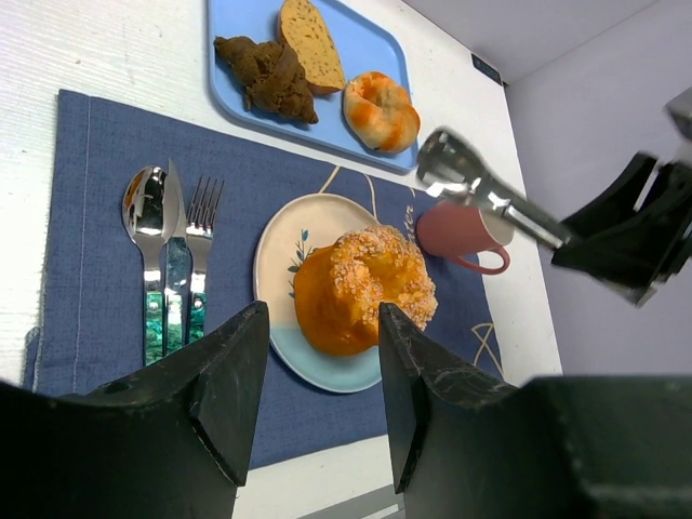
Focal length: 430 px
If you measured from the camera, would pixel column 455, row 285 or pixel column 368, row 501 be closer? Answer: Pixel column 368, row 501
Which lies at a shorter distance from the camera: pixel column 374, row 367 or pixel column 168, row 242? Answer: Pixel column 168, row 242
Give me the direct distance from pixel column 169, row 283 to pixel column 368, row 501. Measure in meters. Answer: 0.287 meters
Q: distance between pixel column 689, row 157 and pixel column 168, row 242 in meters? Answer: 0.449 meters
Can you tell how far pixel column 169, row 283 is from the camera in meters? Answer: 0.335 meters
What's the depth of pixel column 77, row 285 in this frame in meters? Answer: 0.293 meters
